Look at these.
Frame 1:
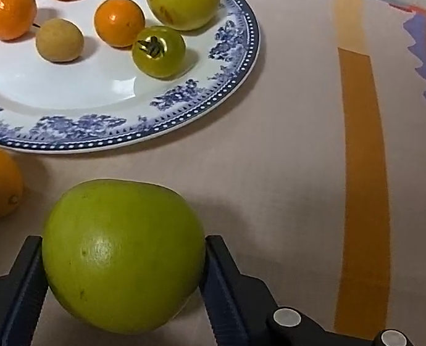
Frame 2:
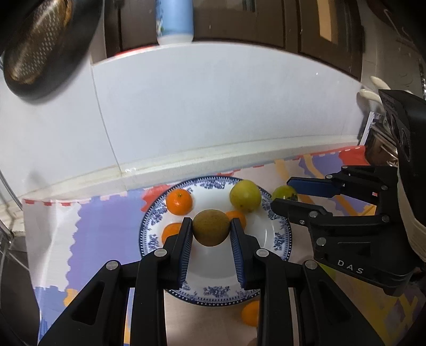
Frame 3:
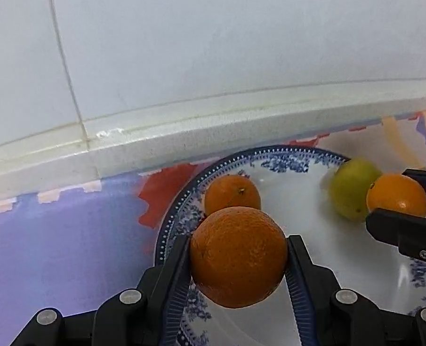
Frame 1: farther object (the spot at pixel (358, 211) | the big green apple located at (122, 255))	The spot at pixel (358, 211)
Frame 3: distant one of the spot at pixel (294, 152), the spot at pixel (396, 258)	The spot at pixel (294, 152)
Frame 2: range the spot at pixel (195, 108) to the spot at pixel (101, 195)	245 mm
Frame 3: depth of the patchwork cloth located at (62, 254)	198 mm
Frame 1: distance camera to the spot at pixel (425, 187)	182 mm
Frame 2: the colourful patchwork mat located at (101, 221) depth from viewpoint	238 mm
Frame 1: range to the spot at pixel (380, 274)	152 mm
